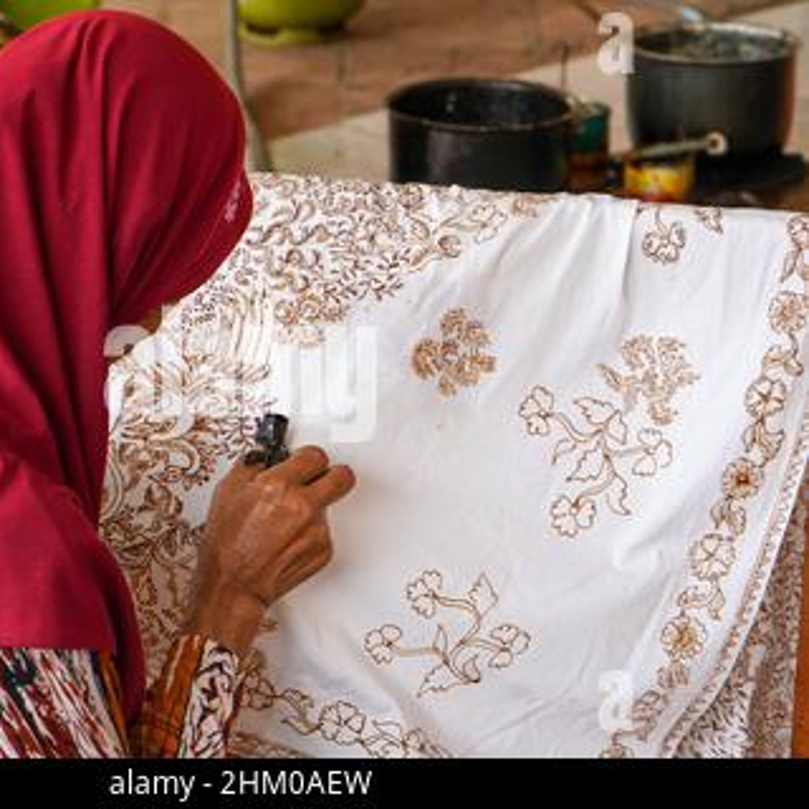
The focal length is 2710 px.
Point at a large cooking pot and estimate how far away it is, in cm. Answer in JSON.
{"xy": [481, 135], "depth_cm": 353.0}
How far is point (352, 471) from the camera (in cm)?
265.3
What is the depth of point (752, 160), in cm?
396.5
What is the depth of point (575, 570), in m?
2.651
